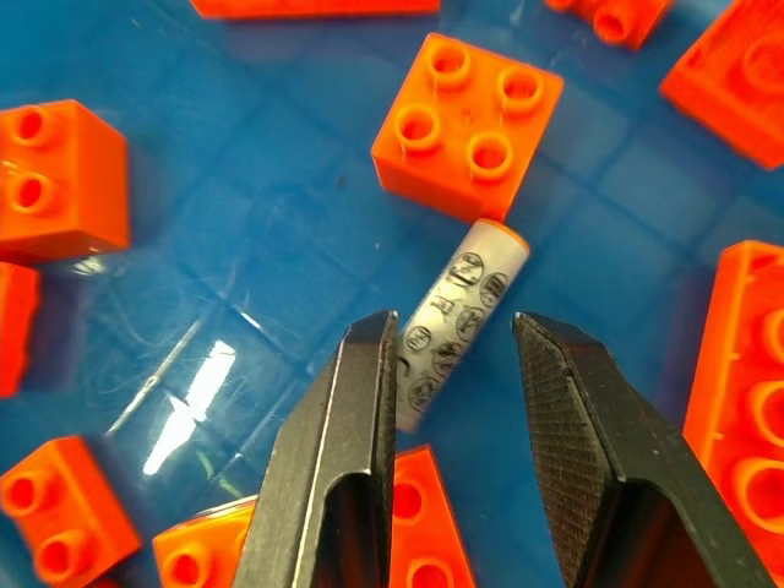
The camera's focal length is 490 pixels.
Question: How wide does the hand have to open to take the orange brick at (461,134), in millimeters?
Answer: 33 mm wide.

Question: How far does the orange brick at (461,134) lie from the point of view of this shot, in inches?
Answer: Depth: 4.3 in.

